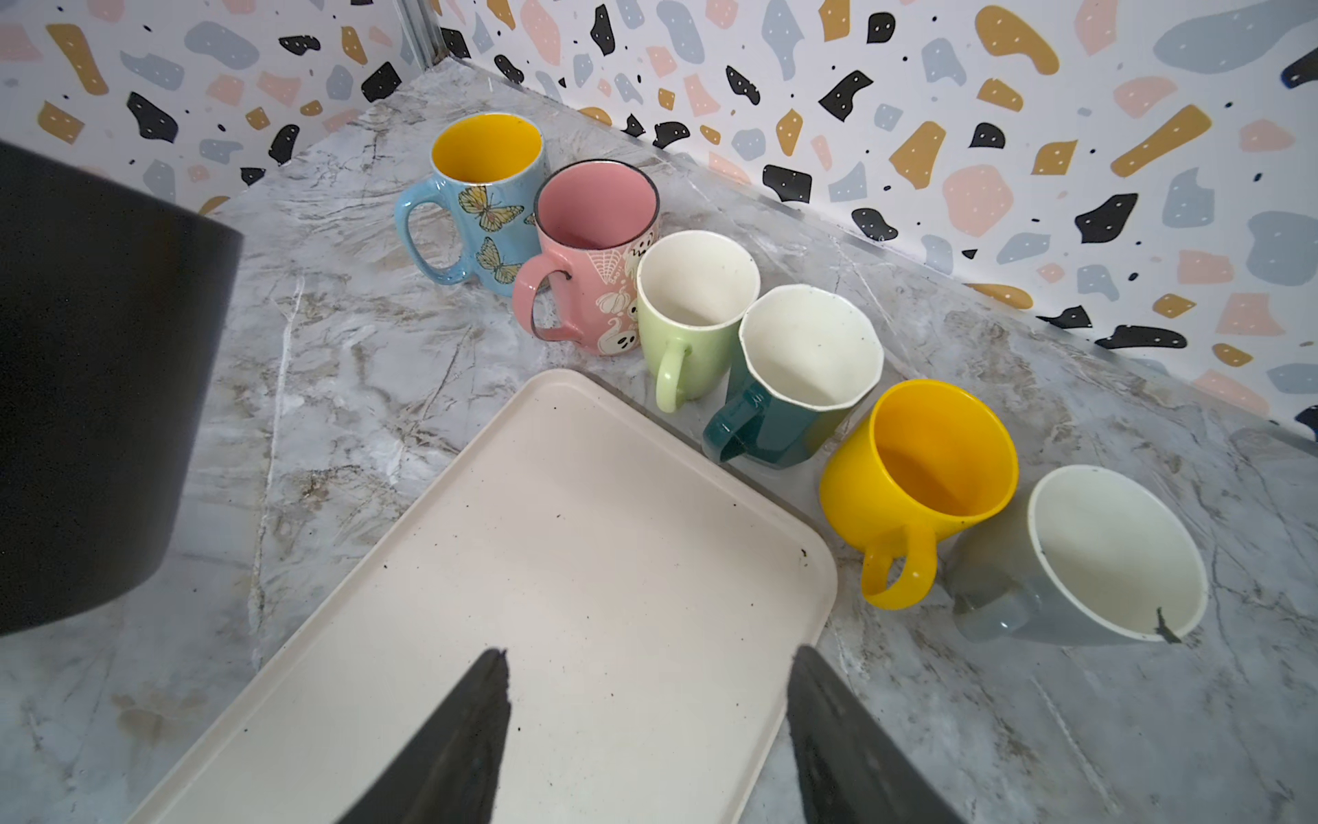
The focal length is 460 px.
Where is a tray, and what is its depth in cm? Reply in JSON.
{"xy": [583, 551], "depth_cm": 32.4}
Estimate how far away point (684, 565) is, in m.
0.320
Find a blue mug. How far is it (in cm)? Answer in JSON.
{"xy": [487, 156], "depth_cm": 38.7}
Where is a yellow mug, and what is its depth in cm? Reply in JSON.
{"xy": [922, 473], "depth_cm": 31.8}
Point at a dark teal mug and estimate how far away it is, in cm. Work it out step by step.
Location: (807, 358)
Opposite edges: (770, 465), (830, 293)
Apparent size = √((830 − 770)² + (465 − 293)²) = 182 px
Actual size ≈ 11.4 cm
Distance from the camera = focal length × actual size ÷ apparent size = 460 × 11.4 ÷ 182 = 28.8 cm
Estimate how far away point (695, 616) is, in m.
0.305
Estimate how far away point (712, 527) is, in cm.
33.2
